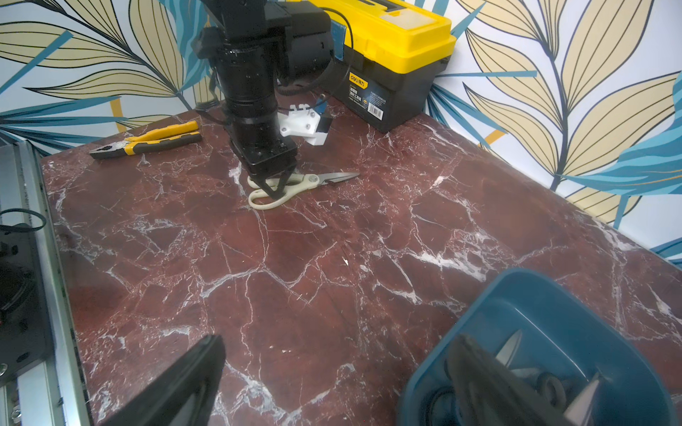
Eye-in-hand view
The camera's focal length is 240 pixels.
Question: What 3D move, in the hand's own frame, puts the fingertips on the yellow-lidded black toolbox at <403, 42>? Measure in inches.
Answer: 4.3 to the right, then 5.6 up, then 16.2 forward

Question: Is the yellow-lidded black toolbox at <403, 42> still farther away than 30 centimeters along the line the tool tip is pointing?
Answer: Yes

